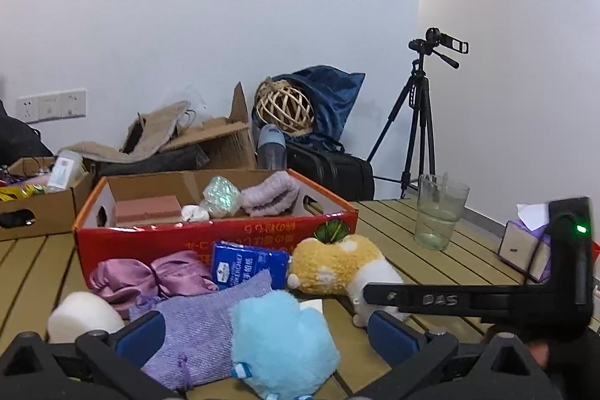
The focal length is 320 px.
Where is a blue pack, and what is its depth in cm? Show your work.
Pixel: (236, 263)
Edges: (212, 265), (288, 265)
Apparent size = 288 - 212 = 76 px
Physical size ≈ 7.4 cm
Distance = focal length × physical size / apparent size = 320 × 7.4 / 76 = 31.2 cm
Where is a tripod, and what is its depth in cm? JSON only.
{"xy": [416, 88], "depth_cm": 96.6}
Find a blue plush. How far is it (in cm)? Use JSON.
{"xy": [286, 351], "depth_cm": 20.1}
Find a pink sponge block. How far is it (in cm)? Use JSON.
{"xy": [153, 209], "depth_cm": 44.8}
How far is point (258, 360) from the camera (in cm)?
19.3
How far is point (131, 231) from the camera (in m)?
0.295
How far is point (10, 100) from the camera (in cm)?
72.3
